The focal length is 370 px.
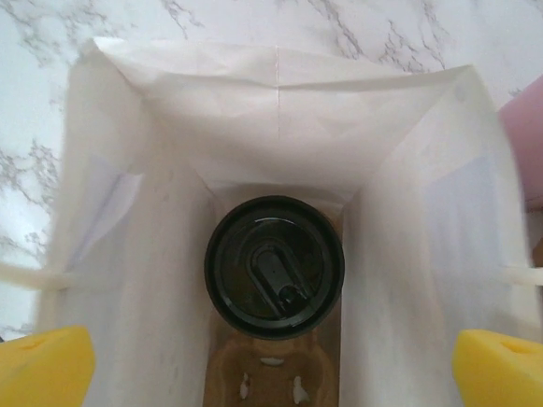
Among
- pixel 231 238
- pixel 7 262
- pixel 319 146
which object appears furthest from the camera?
pixel 7 262

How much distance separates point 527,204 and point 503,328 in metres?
0.298

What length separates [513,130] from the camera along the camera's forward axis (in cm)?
30.5

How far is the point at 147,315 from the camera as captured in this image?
0.169 meters

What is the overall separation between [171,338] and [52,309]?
10.9cm

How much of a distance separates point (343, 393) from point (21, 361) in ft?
0.804

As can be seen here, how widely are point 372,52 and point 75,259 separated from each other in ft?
1.273

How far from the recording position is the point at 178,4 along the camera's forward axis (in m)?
0.427

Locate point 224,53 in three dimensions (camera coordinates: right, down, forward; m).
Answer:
(-0.015, -0.049, 0.120)

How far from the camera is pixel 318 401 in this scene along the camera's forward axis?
0.294 m

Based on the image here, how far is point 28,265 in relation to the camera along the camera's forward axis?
1.186ft

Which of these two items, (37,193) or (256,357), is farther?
(37,193)

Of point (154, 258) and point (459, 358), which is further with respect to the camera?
point (154, 258)

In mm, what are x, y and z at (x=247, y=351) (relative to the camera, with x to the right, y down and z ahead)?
(-20, 122, 303)

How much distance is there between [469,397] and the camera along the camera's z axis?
8.7 centimetres

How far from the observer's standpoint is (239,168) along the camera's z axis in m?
0.214

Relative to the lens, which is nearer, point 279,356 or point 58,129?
point 279,356

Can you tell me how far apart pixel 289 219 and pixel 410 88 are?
12.1cm

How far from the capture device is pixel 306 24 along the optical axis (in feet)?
1.370

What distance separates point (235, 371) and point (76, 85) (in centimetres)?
27.0

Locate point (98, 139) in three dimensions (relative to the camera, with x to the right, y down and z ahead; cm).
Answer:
(-5.7, -2.1, 12.2)

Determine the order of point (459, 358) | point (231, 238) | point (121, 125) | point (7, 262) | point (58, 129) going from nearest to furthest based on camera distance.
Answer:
point (459, 358) < point (121, 125) < point (231, 238) < point (7, 262) < point (58, 129)

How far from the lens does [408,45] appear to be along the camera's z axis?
0.409m
